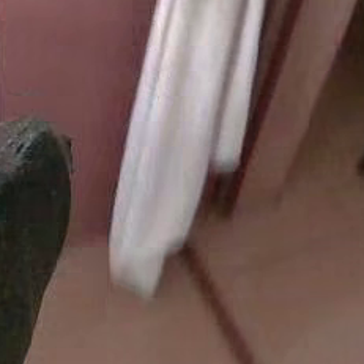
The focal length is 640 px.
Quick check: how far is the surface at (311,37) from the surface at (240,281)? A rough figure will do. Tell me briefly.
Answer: My estimate is 393 mm.
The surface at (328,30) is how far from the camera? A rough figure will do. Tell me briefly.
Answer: Somewhere near 789 mm.
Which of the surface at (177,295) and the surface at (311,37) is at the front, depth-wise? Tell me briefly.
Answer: Pretty sure it's the surface at (311,37).
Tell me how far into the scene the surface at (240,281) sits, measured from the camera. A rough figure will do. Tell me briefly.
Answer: The depth is 974 mm.
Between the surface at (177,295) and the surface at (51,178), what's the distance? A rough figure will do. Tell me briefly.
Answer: Around 877 mm.
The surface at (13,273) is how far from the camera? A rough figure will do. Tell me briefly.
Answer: I'd estimate 76 mm.
